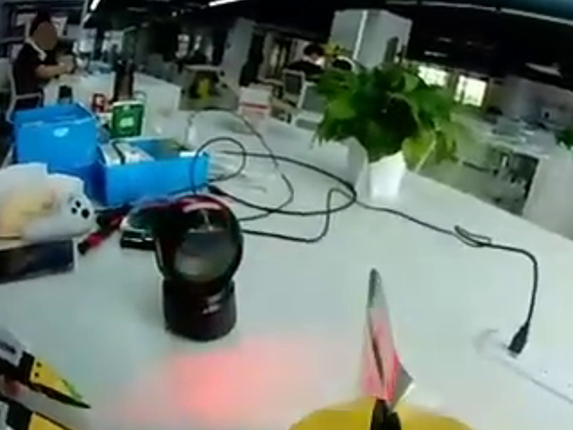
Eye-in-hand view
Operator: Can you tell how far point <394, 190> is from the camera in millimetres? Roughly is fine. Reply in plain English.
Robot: I'd estimate 885 mm.
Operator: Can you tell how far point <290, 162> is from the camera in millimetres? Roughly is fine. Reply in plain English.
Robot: I'd estimate 1046 mm.
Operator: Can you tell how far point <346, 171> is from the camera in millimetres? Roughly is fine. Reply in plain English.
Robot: I'd estimate 1035 mm.
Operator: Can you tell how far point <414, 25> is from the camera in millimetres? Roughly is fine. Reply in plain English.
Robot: I'd estimate 4722 mm.
